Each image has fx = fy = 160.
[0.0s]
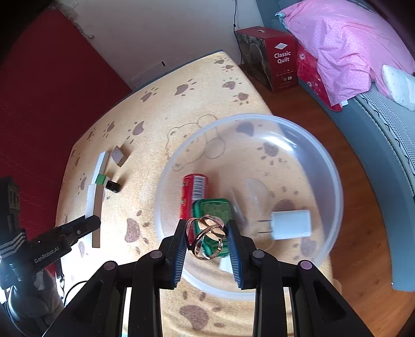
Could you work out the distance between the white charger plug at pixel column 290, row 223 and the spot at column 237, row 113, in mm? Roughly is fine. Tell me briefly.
Roughly 197 millimetres in a straight line.
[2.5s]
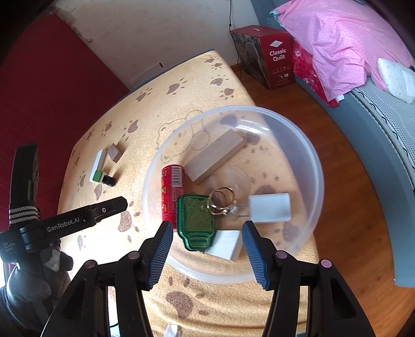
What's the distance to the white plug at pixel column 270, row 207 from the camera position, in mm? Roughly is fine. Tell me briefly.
Its depth is about 155 millimetres.
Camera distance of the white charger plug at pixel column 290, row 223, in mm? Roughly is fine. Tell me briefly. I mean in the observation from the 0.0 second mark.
It's 146 millimetres away.
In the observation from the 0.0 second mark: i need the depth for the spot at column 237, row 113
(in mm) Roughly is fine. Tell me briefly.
Approximately 253 millimetres.
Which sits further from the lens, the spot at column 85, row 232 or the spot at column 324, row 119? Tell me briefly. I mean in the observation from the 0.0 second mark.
Probably the spot at column 324, row 119.
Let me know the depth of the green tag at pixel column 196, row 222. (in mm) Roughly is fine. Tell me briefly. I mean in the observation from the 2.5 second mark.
Approximately 171 millimetres.
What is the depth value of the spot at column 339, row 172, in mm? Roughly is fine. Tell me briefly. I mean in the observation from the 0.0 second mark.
Roughly 730 millimetres.
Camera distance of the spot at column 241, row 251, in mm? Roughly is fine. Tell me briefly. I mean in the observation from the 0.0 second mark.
83 millimetres, roughly.
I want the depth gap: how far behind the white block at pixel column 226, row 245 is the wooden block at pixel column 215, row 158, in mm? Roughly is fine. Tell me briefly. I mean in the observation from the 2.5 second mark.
About 58 millimetres.
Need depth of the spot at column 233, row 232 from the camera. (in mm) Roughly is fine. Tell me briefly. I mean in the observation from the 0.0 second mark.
Roughly 101 millimetres.
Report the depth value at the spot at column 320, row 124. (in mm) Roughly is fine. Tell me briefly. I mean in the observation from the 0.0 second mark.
878 millimetres, roughly.
